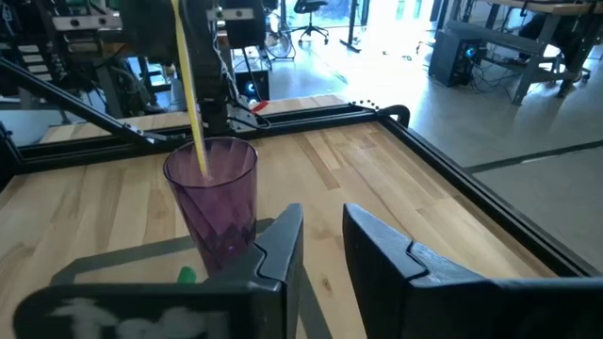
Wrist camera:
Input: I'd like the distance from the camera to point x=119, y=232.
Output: 42.8 cm.
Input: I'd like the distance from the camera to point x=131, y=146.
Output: 58.5 cm.
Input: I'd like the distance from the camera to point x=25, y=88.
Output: 47.2 cm.
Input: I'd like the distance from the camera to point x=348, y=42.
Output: 436.0 cm.
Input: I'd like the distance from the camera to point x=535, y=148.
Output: 218.3 cm.
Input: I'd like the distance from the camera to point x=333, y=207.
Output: 47.3 cm.
